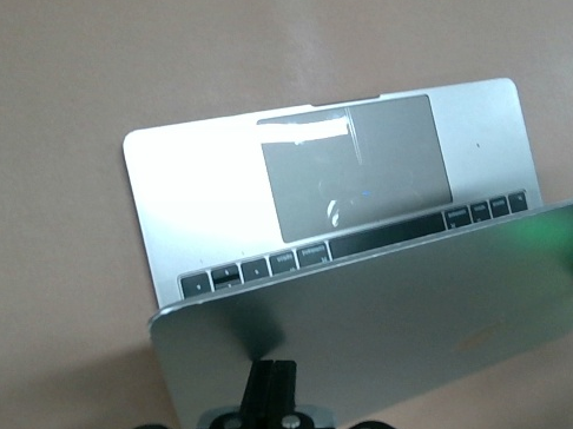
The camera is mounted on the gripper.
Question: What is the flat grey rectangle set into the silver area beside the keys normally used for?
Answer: It is used for moving the pointer and clicking on the screen with your fingers.

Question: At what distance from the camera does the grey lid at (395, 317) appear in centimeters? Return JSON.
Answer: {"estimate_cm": 19.0}

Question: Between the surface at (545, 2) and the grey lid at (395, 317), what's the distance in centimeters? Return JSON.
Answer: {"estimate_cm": 34.6}

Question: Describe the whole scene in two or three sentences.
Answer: A partly open silver laptop lies on a plain brownish surface, seen from above and upside down. Its screen lid covers most of the keyboard, leaving the bottom row of keys and the area below it in view. A black gripper part shows at the bottom edge of the picture.

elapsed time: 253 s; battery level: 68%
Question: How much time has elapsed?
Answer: The elapsed time is 253 s.

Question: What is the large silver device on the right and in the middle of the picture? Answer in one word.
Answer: Laptop

